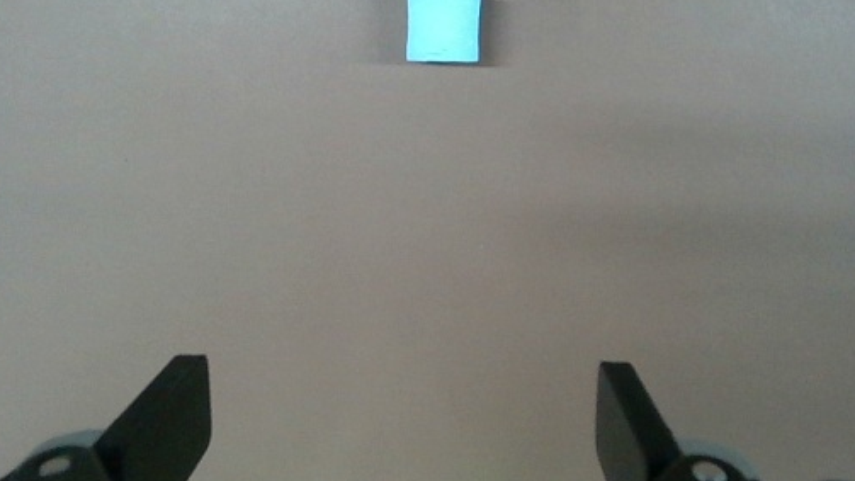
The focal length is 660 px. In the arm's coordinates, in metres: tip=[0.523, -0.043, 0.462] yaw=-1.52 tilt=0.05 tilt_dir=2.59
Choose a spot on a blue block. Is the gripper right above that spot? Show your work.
Blue block: pixel (442, 16)
Going straight down, the gripper lands at: (448, 153)
Offset right in the image ~ -0.001 m
Offset up in the image ~ 0.122 m
Image right, in the arm's axes = (cos(yaw), sin(yaw)) = (cos(-1.52), sin(-1.52)) = (0.051, -0.999)
Image up, in the arm's axes = (-sin(yaw), cos(yaw)) = (0.999, 0.051)
Move = offset right * image right + offset up * image up = -0.001 * (0.051, -0.999) + 0.122 * (0.999, 0.051) = (0.122, 0.007) m
New position = tip + move = (0.523, -0.043) + (0.122, 0.007) = (0.645, -0.036) m
Length of the move = sqrt(0.122**2 + 0.007**2) = 0.122 m
Lined up (within 0.02 m)? 0.122 >= 0.02, so no
